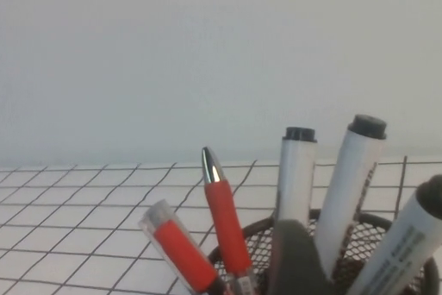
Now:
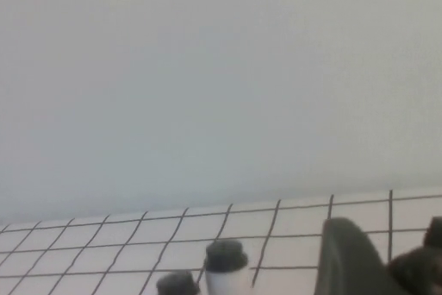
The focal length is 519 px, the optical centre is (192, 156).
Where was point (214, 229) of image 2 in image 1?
[238, 180]
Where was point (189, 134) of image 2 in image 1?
[224, 92]
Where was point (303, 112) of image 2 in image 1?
[332, 77]
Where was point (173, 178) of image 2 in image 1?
[204, 132]
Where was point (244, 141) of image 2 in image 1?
[274, 101]
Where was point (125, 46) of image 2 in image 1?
[175, 3]
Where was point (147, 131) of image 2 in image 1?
[186, 86]
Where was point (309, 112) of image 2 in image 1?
[337, 77]
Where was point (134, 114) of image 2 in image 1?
[176, 68]
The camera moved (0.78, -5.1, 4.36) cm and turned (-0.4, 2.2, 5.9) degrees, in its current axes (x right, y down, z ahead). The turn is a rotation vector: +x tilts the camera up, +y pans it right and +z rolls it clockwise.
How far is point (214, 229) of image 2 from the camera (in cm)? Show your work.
Same point in image 1: (238, 180)
Lens distortion: small
With the camera's turn undone = (238, 180) rotated by (0.4, -2.2, -5.9) degrees = (220, 172)
Shift in y = 172 - 229 = -57 px
Pixels from centre = 172 - 156 = 16 px
Depth = (focal length × move down - pixels from centre × move ahead) / shift = (519 × (-5.1) - 16 × 4.36) / (-57) = (-2646.9 - 69.76) / (-57) = -2716.66 / (-57) = 47.7 cm
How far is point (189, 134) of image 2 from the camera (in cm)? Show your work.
Same point in image 1: (224, 92)
Lens distortion: small
With the camera's turn undone = (224, 92) rotated by (0.4, -2.2, -5.9) degrees = (197, 86)
Shift in y = 86 - 134 = -48 px
Pixels from centre = 86 - 156 = -70 px
Depth = (focal length × move down - pixels from centre × move ahead) / shift = (519 × (-5.1) - (-70) × 4.36) / (-48) = (-2646.9 - (-305.2)) / (-48) = -2341.7 / (-48) = 48.8 cm
